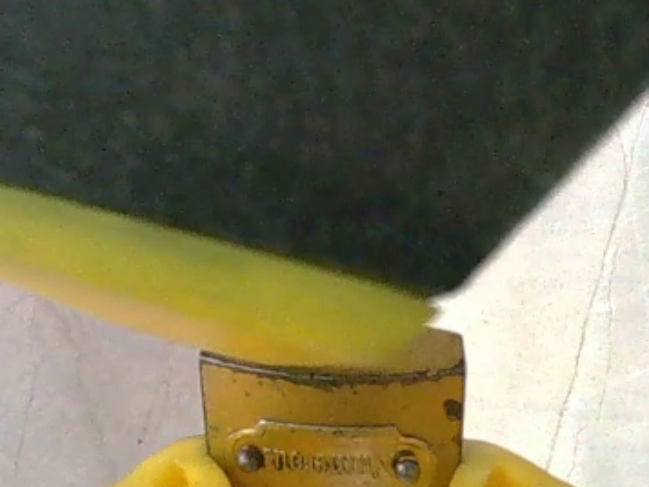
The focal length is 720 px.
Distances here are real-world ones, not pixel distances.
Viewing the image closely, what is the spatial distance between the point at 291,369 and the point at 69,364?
7.64 inches

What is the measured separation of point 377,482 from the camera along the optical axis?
8.0cm

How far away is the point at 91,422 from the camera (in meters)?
0.242

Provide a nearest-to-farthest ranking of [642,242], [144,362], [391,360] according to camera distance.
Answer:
[391,360], [642,242], [144,362]

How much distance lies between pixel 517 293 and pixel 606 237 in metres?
0.030

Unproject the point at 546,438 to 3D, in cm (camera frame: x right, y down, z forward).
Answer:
(6.1, 5.3, 19.5)

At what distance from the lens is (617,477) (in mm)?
187

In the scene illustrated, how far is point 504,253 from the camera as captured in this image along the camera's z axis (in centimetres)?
21.0

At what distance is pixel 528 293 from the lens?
0.674ft

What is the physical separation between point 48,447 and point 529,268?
170 millimetres

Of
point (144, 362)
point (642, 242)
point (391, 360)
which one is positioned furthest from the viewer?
point (144, 362)

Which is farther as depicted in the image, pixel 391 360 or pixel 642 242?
pixel 642 242

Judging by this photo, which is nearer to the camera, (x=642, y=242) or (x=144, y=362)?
(x=642, y=242)

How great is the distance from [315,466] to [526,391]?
0.445 ft

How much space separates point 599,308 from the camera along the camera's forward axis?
198 mm

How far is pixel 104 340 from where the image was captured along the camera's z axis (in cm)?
24.8

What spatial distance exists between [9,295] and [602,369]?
0.206 metres

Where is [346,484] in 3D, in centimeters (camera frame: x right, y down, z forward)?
(0.2, 2.7, 8.0)

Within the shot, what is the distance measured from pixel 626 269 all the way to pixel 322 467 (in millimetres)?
146

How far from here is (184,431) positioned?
9.07 inches

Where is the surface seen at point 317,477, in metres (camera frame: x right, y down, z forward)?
(-0.001, 0.026, 0.081)

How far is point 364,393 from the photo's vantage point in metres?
0.076
